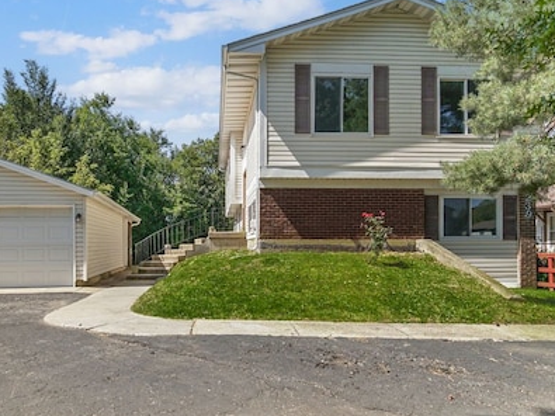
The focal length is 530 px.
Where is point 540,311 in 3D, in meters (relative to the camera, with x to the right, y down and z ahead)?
(4.59, 1.80, 9.67)

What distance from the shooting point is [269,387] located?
16.4 ft

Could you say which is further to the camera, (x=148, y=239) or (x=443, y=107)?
(x=148, y=239)

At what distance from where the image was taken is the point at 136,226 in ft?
107

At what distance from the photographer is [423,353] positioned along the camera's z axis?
21.6 feet

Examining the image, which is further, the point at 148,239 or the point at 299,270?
the point at 148,239

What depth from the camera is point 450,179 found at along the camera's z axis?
35.5 feet

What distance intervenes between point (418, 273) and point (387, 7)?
21.7 feet

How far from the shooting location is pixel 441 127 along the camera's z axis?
1351 cm

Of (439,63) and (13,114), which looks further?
(13,114)

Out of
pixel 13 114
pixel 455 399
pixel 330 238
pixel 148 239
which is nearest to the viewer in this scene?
pixel 455 399

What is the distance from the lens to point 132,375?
5.25 metres

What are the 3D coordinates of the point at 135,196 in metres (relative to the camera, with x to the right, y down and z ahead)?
(-9.10, -0.77, 33.23)

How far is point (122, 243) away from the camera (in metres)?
22.5

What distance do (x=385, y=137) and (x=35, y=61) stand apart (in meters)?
26.9

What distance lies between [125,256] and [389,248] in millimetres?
14399

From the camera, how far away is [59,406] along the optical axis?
172 inches

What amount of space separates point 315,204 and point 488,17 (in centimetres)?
555

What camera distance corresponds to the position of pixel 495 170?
1005 cm

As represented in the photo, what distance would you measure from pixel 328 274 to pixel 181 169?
1179 inches

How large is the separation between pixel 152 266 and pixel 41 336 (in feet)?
34.0

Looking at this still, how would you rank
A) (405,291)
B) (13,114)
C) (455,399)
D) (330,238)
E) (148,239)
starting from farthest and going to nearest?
(13,114) → (148,239) → (330,238) → (405,291) → (455,399)

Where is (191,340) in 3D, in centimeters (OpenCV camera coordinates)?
(-113, 174, 693)
